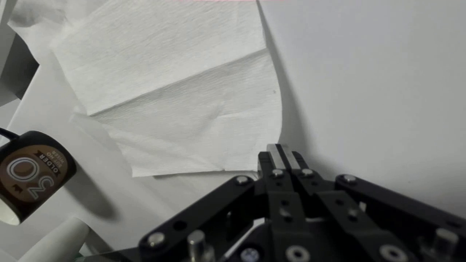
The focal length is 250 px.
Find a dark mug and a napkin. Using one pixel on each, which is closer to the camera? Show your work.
Dark mug: at (35, 175), depth ≈ 30.7 cm
Napkin: at (203, 119), depth ≈ 22.5 cm
Comparison: 22.5 < 30.7
Closer: napkin
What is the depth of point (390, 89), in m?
0.16
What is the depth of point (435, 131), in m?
0.17
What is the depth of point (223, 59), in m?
0.19
